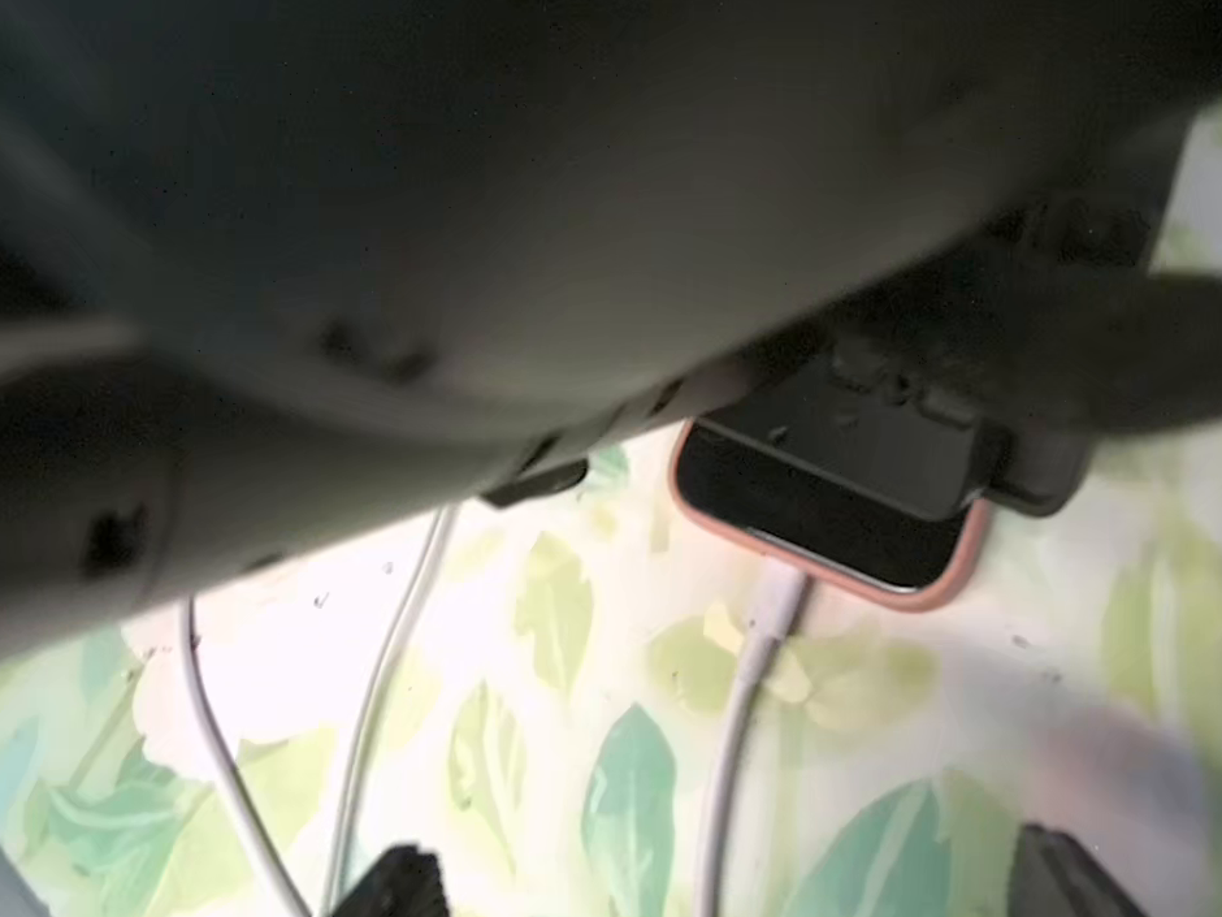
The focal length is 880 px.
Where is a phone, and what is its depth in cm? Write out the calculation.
Pixel: (896, 557)
Opposite edges: (671, 480), (972, 564)
Apparent size = sqrt((972 - 671)^2 + (564 - 480)^2) = 313 px
Actual size: about 7.1 cm
Depth = focal length * actual size / apparent size = 880 * 7.1 / 313 = 20.0 cm
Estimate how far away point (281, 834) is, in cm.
22.6
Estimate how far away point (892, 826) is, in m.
0.174
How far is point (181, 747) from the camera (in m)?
0.249
